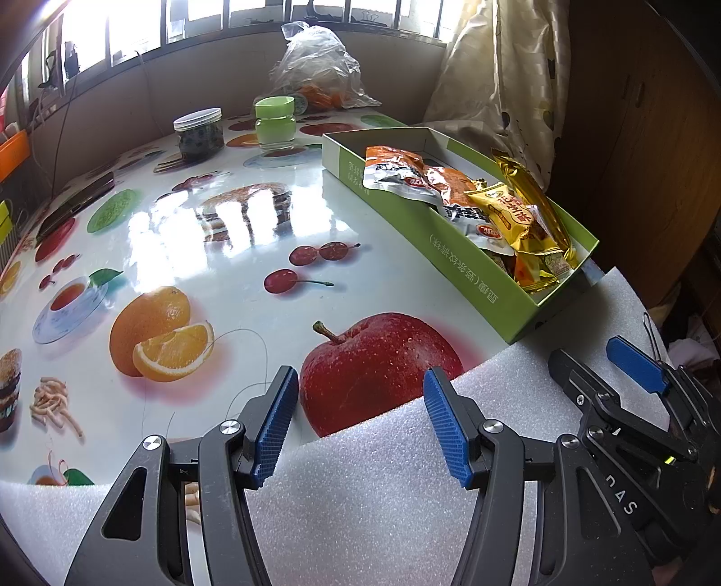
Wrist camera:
(1) What is the depth value of point (402, 255)? A rough figure will do.
Solution: 7 inches
(2) depth from camera for point (381, 215)
A rough figure will do.
Solution: 8 inches
(3) Distance, point (378, 499) to point (474, 353)? A rough figure will do.
Solution: 4 inches
(4) What's the additional depth of point (474, 353) compared with point (378, 499)? A rough figure will do.
Solution: 2 inches
(5) I need to know which is nearer the camera, point (248, 183) or point (281, 471).
Solution: Point (281, 471)
